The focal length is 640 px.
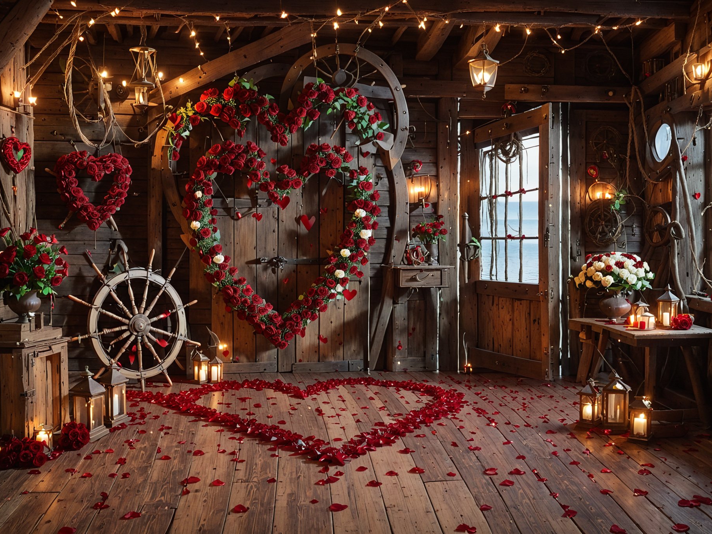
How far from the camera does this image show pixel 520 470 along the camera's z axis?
3309 millimetres

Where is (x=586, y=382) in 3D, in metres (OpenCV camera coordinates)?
(1.52, 0.76, 4.24)

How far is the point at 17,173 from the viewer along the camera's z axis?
4.45 metres

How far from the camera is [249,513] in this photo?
9.21 feet

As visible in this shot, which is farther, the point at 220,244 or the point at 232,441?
the point at 220,244

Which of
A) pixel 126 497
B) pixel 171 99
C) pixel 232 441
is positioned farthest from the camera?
pixel 171 99

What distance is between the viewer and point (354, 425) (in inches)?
163

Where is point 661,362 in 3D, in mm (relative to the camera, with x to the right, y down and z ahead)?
(2343, 732, 4934)

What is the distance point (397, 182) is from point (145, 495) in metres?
3.53

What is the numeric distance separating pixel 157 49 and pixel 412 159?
245cm

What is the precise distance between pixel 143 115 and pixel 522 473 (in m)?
4.19

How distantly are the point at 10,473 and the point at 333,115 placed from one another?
12.3 feet

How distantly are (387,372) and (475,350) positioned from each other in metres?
0.88

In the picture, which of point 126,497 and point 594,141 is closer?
point 126,497

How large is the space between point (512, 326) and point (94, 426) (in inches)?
141

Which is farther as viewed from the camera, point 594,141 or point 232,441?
point 594,141

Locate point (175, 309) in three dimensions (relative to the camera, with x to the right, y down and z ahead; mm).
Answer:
(-1509, 356, 5320)

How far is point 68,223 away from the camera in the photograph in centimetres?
535

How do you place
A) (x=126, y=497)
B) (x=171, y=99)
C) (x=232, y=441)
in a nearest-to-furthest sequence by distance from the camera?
(x=126, y=497) < (x=232, y=441) < (x=171, y=99)

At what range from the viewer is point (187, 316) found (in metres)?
5.62

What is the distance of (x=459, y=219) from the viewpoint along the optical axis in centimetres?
600

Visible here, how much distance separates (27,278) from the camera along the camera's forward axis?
3.71m

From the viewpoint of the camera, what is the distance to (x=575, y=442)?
3.80m
